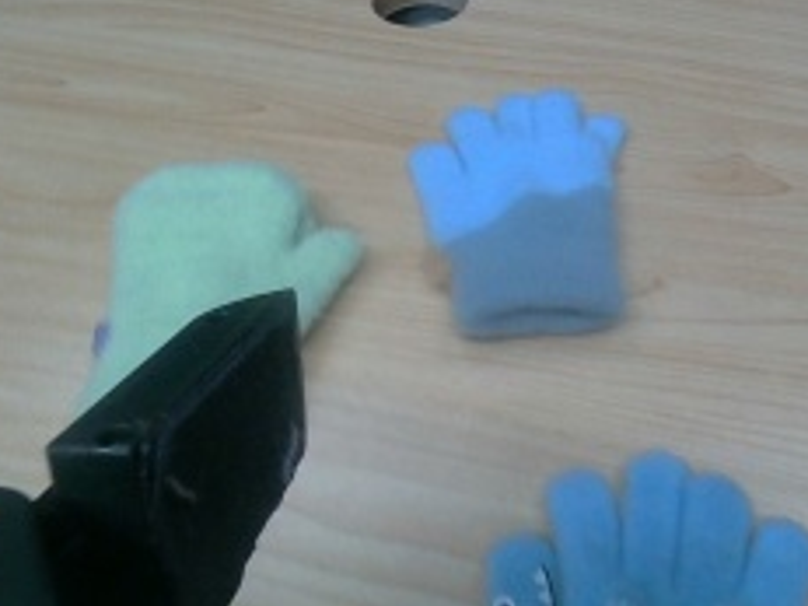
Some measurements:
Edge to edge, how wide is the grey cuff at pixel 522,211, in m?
Around 0.056 m.
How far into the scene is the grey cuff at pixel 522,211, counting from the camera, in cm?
Around 27.8 cm.
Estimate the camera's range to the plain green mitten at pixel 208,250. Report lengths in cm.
Around 25.5 cm.
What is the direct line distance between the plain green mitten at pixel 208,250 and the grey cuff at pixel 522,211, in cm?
Around 11.0 cm.
